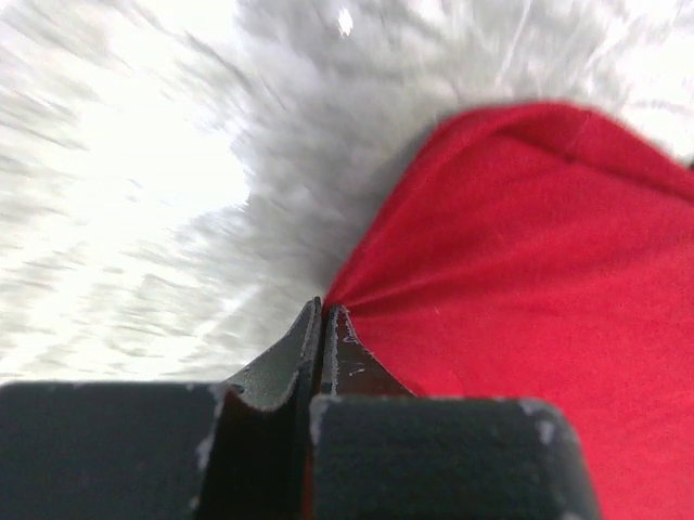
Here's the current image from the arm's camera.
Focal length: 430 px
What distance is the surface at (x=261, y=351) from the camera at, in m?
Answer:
0.20
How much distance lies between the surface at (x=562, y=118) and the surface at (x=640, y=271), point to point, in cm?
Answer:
9
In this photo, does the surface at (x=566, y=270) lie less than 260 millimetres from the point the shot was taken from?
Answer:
Yep
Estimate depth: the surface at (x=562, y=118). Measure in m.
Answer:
0.15
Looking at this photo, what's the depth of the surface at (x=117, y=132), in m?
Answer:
0.15
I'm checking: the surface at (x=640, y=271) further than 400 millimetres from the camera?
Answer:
Nope
